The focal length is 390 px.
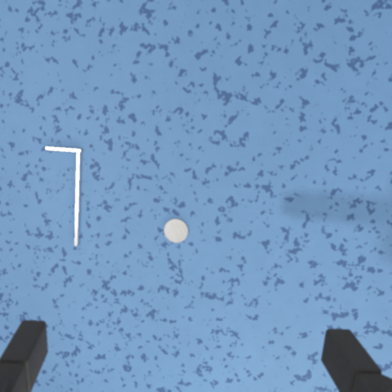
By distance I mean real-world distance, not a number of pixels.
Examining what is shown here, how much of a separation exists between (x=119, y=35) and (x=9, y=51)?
97mm

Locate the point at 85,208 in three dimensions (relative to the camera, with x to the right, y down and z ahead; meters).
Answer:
(-0.096, 0.011, 0.326)

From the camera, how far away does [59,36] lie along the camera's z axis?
0.305 metres

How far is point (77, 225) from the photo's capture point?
1.070ft

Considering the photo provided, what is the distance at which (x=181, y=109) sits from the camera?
12.07 inches

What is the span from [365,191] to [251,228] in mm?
87

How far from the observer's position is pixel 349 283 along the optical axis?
31.7 cm

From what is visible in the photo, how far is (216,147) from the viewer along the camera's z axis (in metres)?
0.309

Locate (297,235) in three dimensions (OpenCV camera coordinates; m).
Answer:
(0.079, 0.031, 0.315)

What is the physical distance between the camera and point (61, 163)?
12.68 inches

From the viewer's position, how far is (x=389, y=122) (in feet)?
0.972

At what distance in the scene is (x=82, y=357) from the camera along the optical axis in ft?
1.146

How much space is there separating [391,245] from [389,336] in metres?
0.073

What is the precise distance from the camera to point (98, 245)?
331 millimetres

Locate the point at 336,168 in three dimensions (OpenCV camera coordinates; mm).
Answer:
(105, -21, 304)
